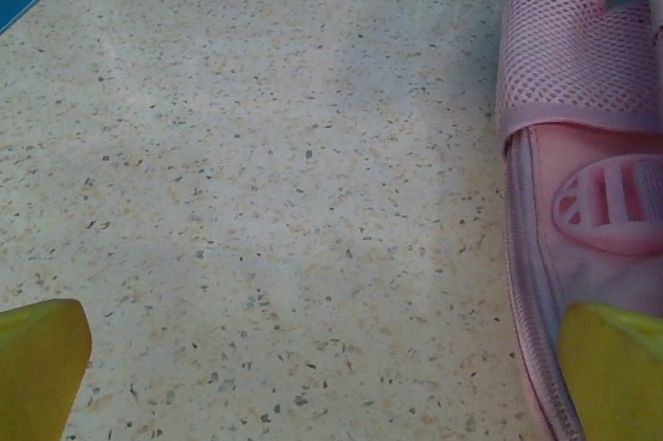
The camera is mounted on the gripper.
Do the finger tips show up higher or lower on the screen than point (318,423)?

higher

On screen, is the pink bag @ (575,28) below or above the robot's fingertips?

above

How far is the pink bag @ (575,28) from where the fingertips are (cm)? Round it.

17 centimeters

